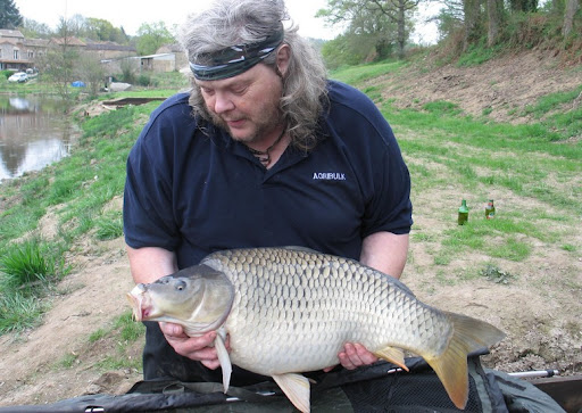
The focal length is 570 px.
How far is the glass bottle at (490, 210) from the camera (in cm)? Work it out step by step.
Edge pixels: (490, 199), (490, 218)
Physical size ≈ 18.5 cm
Size in pixels = 218 − 199 = 19 px
Depth = focal length × physical size / size in pixels = 570 × 18.5 / 19 = 555.0 cm
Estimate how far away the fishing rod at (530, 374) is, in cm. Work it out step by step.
Edge pixels: (509, 375), (559, 373)
Physical size ≈ 21.5 cm
Size in pixels = √((559 − 509)² + (375 − 373)²) = 50 px
Depth = focal length × physical size / size in pixels = 570 × 21.5 / 50 = 245.1 cm
